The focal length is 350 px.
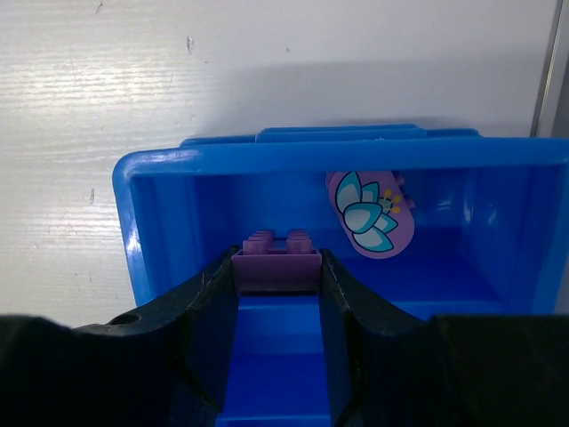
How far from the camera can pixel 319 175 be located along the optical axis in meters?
0.226

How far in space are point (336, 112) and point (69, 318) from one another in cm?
25.4

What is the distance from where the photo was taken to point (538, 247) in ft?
0.519

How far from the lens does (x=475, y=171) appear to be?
0.707 ft

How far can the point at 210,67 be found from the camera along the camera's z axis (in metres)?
0.209

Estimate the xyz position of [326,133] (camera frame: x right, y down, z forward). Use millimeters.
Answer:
(16, -35, 156)

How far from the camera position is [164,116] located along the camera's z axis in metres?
0.219

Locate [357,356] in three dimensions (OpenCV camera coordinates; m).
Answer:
(0.011, 0.024, 0.058)

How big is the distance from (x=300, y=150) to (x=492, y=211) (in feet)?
0.405

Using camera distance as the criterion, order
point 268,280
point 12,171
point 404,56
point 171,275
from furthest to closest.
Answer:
point 12,171
point 404,56
point 171,275
point 268,280

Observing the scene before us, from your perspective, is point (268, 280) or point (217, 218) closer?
point (268, 280)

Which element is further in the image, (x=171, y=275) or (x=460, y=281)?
(x=460, y=281)

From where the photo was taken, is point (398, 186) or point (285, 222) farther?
point (285, 222)

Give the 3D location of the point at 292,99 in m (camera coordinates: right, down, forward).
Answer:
(0.001, -0.069, 0.215)

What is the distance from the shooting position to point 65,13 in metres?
0.200

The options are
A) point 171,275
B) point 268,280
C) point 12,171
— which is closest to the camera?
point 268,280

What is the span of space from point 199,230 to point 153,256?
0.064 m

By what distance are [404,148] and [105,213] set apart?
0.203 meters

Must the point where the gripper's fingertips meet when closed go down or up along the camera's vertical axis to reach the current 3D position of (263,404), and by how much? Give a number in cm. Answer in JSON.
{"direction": "down", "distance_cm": 10.8}

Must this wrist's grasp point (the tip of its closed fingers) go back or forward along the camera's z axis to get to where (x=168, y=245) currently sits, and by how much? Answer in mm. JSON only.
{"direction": "forward", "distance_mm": 32}

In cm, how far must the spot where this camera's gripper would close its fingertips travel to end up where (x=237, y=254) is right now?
2.1

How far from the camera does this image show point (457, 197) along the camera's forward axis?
228 millimetres

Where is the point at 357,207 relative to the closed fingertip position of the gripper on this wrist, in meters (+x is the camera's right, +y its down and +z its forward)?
(0.043, -0.021, 0.050)

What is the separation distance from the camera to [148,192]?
0.525 ft

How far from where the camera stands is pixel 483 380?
0.098 ft

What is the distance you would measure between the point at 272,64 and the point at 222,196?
0.288 ft

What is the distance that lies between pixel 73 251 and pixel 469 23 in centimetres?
30.0
